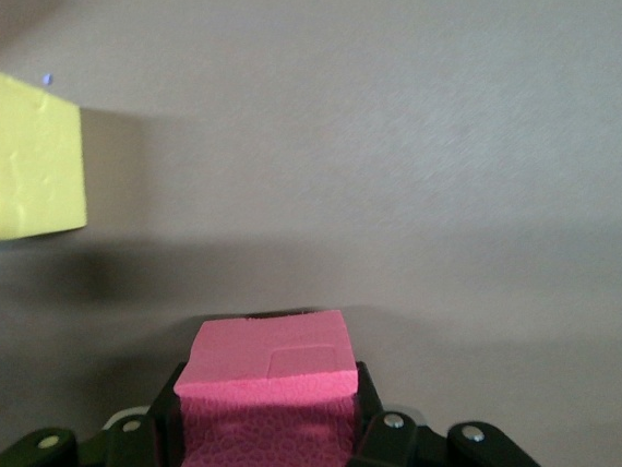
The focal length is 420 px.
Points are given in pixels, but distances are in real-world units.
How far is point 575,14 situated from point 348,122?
0.12 meters

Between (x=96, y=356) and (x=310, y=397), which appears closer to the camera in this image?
(x=310, y=397)

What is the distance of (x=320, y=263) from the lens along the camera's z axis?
208 millimetres

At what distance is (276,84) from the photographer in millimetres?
201

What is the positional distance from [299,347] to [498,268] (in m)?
0.12

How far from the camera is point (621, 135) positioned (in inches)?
8.15

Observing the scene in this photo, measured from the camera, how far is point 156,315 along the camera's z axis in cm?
20.9

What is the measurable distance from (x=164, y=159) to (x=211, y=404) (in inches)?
4.83

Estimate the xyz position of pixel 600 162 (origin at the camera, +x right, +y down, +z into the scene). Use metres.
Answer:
(0.142, -0.035, 0.208)

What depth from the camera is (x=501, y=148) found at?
0.677 feet

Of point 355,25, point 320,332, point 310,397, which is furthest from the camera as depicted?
point 355,25

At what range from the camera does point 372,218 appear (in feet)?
0.68

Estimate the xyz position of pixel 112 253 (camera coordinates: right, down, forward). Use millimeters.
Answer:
(-98, 10, 206)

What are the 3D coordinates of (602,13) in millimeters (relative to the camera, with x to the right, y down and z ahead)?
(140, -106, 202)

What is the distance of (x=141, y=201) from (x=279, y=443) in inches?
5.20

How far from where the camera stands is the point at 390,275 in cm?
20.9

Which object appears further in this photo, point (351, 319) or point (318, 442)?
point (351, 319)

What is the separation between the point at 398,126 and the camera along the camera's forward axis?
20.4cm

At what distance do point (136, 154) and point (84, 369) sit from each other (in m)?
0.11

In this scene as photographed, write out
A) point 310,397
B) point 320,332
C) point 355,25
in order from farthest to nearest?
point 355,25, point 320,332, point 310,397

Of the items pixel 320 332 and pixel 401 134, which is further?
pixel 401 134

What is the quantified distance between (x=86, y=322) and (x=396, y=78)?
19.5 cm

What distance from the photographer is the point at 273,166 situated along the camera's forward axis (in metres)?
0.20
